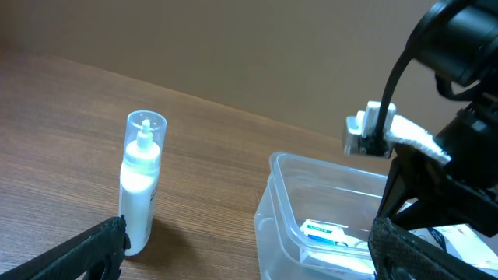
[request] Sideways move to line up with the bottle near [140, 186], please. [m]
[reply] left 0.085 metres
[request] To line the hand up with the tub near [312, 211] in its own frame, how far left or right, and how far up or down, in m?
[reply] right 0.088 metres; down 0.173 metres
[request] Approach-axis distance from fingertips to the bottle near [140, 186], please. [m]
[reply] about 0.090 metres
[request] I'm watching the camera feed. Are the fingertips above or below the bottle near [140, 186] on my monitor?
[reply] below
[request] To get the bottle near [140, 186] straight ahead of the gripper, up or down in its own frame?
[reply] down
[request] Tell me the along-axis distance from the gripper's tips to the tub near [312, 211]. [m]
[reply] about 0.205 metres
